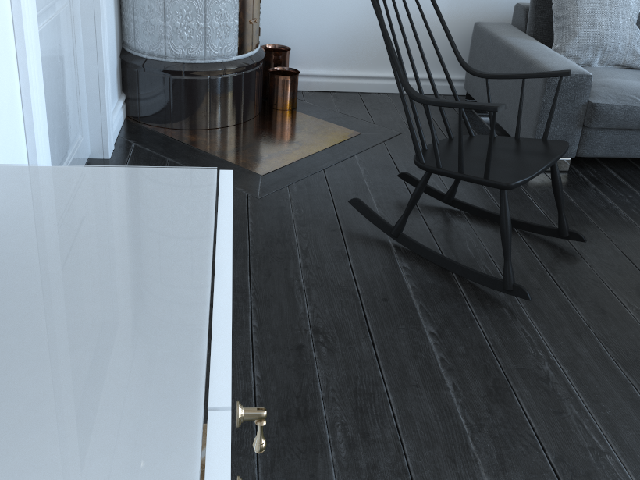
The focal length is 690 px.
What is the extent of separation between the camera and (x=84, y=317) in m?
9.55

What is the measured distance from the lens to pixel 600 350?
6.82 feet

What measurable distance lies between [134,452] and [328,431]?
793 centimetres

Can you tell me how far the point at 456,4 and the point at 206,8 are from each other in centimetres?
157

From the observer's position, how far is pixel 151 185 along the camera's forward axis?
10.2 m

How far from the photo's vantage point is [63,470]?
873 centimetres

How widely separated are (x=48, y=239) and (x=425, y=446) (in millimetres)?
9006

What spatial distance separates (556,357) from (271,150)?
5.46 ft

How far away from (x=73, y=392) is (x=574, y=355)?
8.28 m

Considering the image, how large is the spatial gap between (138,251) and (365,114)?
22.7 feet

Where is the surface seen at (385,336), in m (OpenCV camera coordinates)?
(0.19, 0.28, 2.06)

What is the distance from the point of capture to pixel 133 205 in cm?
1011

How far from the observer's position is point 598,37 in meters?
3.34

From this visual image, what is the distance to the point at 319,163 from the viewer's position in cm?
312

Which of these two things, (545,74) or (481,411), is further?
(545,74)

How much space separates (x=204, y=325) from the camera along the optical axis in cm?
977

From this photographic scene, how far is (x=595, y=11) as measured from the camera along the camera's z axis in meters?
3.33

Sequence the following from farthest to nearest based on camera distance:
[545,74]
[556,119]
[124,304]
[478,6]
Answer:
[124,304]
[478,6]
[556,119]
[545,74]

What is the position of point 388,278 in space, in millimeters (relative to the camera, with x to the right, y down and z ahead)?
(228, 125, 2332)

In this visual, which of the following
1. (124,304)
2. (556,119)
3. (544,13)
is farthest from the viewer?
(124,304)

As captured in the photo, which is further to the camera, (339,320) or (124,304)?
(124,304)

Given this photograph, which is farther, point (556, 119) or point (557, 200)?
point (556, 119)

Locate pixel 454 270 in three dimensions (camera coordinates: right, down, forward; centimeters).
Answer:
(46, 10, 238)
